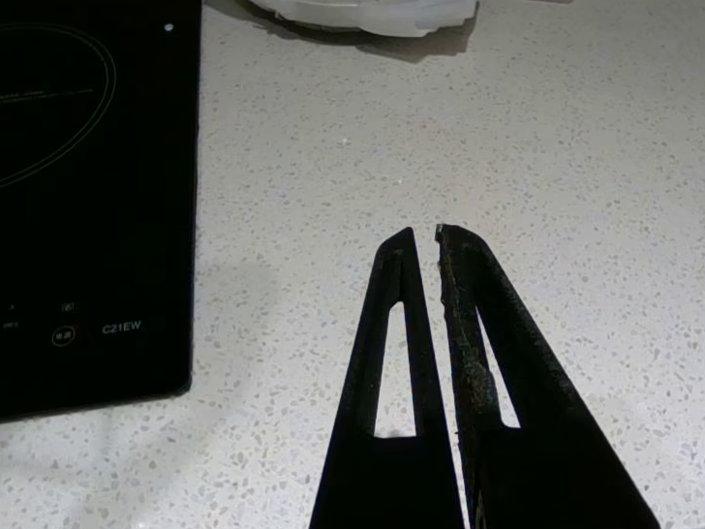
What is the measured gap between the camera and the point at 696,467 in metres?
0.287

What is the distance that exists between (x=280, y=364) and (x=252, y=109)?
202 millimetres

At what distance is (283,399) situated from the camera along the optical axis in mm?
322

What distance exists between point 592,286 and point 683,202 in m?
0.092

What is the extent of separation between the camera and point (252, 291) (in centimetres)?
36.1

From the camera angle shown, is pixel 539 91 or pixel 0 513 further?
pixel 539 91

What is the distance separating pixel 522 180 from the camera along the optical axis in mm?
395

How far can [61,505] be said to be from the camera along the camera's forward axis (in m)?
0.300

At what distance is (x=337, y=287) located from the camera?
0.357 meters

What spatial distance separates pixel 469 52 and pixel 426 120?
0.268ft

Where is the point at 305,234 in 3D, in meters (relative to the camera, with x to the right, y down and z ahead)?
(-0.029, -0.018, 0.382)

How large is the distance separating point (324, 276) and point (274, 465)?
11.0 cm

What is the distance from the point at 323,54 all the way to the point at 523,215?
208mm

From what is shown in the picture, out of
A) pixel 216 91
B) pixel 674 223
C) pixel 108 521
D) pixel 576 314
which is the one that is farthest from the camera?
pixel 216 91

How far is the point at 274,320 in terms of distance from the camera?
349 mm

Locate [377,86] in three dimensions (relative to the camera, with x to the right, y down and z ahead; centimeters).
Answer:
(1.8, -13.0, 45.5)

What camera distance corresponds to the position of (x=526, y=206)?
15.06 inches

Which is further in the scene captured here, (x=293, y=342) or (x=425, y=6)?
(x=425, y=6)

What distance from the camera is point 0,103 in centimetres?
46.4

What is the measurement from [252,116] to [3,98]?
0.186m

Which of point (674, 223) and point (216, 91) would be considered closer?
point (674, 223)

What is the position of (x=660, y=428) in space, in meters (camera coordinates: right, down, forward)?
(0.152, 0.081, 0.298)

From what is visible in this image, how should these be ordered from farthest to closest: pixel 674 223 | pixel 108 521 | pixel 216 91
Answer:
1. pixel 216 91
2. pixel 674 223
3. pixel 108 521
